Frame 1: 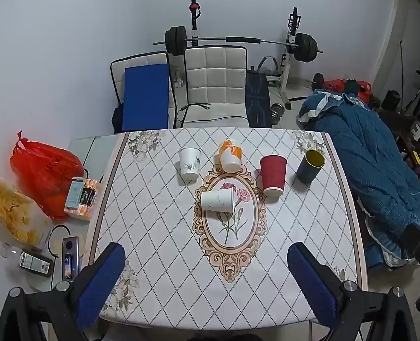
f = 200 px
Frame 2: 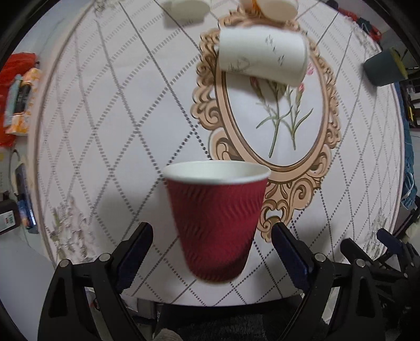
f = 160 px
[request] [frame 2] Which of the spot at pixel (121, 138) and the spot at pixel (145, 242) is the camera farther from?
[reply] The spot at pixel (121, 138)
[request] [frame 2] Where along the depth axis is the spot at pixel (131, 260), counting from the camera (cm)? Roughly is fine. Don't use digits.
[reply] Seven centimetres
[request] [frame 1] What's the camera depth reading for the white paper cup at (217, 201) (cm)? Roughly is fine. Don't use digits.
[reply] Fifty-four centimetres
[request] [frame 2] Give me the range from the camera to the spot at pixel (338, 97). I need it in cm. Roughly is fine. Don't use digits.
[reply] Sixteen centimetres
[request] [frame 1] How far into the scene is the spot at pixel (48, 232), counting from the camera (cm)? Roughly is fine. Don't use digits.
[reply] Fifty-three centimetres
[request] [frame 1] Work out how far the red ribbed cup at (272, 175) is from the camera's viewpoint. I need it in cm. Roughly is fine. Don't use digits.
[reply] Fifty-eight centimetres
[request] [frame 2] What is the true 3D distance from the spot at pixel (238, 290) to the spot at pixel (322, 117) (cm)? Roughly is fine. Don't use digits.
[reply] Twenty-four centimetres
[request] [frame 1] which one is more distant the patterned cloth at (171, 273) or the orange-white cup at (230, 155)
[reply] The orange-white cup
